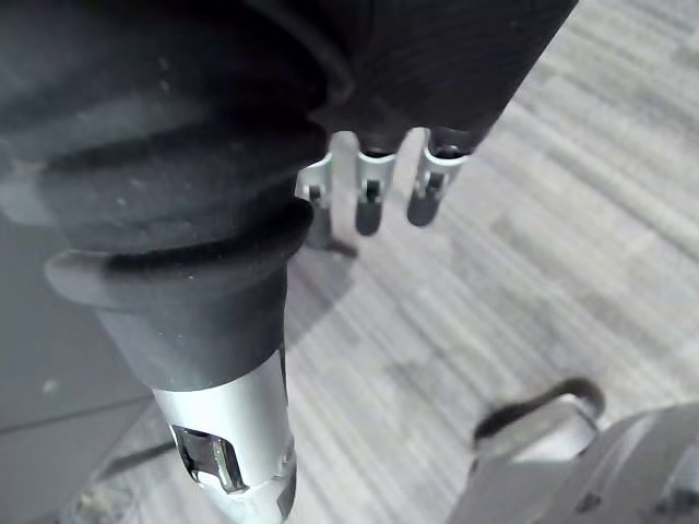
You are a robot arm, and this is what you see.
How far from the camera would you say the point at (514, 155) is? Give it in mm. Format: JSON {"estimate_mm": 552}
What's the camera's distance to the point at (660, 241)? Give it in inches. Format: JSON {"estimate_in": 18.3}
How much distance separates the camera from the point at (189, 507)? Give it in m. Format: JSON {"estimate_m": 0.808}
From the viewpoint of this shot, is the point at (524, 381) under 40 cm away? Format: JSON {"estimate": false}
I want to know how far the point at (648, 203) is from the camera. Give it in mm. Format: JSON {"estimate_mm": 472}
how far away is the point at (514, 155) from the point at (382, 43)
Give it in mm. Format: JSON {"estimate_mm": 596}
